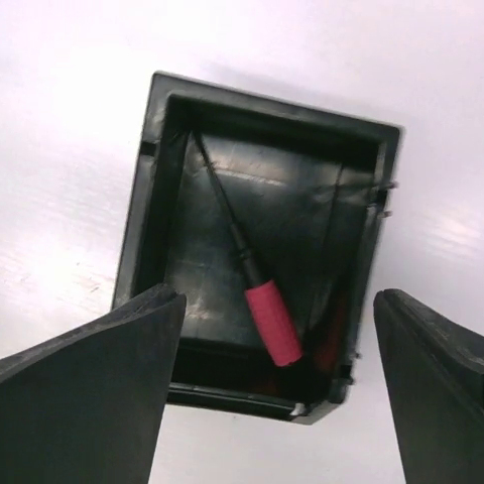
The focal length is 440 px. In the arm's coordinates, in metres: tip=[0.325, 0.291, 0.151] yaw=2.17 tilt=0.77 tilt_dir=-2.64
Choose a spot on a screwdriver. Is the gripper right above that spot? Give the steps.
Screwdriver: at (271, 318)
Spot straight below the gripper: (262, 250)
Error right in the picture ≈ 0.004 m
Error up in the picture ≈ -0.034 m
Picture right, in the arm's axes = (cos(yaw), sin(yaw)) = (cos(2.17), sin(2.17)) = (-0.564, 0.826)
Picture up, in the arm's axes = (-sin(yaw), cos(yaw)) = (-0.826, -0.564)
Move = error right * picture right + error up * picture up = 0.004 * (-0.564, 0.826) + (-0.034) * (-0.826, -0.564) = (0.026, 0.022) m
New position = tip + move = (0.325, 0.291) + (0.026, 0.022) = (0.351, 0.313) m
Distance to move = sqrt(0.026^2 + 0.022^2) = 0.034 m
Lined up (within 0.02 m)? 0.034 >= 0.02, so no
